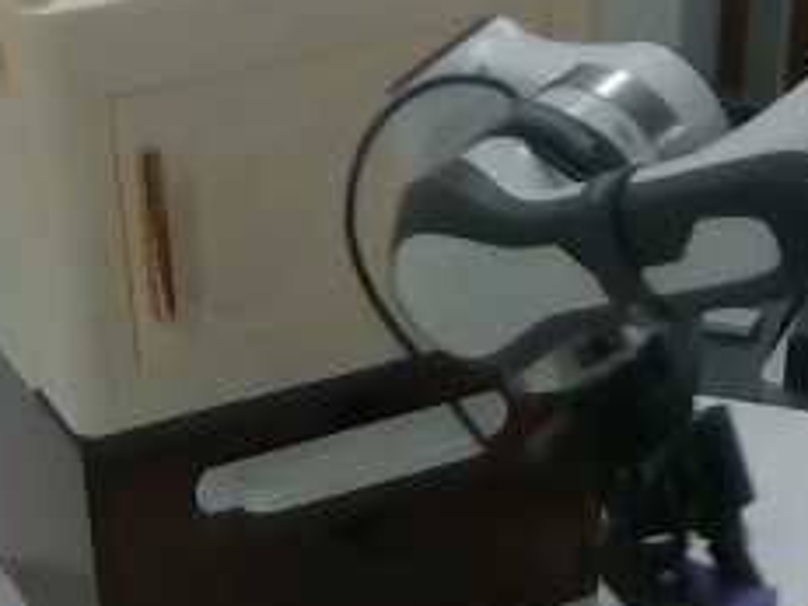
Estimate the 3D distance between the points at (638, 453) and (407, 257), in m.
0.211
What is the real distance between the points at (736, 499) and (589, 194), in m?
0.344
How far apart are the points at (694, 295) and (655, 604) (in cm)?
28.6
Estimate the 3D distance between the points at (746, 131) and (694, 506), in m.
0.344
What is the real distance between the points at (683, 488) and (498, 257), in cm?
27.0
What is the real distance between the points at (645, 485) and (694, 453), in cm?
4.0
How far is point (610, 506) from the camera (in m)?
1.132
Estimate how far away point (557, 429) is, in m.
1.127
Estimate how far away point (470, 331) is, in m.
0.965
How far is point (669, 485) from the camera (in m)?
1.128
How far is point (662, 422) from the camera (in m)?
1.107
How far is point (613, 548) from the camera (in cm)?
110.7
